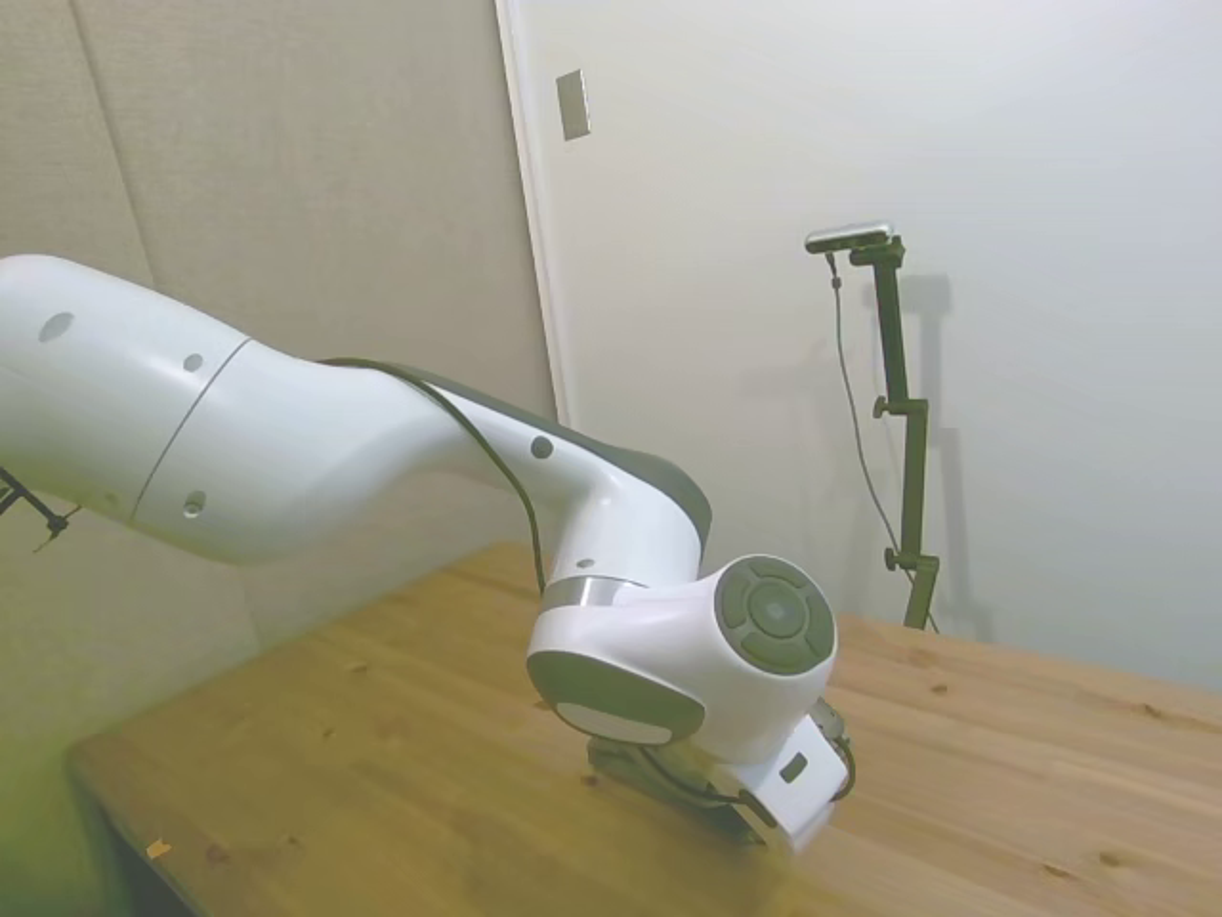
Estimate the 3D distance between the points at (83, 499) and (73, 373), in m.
0.061
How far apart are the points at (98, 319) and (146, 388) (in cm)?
3.6
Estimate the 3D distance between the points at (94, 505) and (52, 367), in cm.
6.6
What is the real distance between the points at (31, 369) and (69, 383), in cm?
1.5
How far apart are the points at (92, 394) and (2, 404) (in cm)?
3.4
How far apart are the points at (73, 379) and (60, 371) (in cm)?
0.6
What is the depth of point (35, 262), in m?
0.329
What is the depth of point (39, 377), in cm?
31.0
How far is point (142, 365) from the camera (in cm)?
32.3
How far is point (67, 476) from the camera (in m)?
0.326
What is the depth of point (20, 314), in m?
0.311
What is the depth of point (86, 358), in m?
0.315
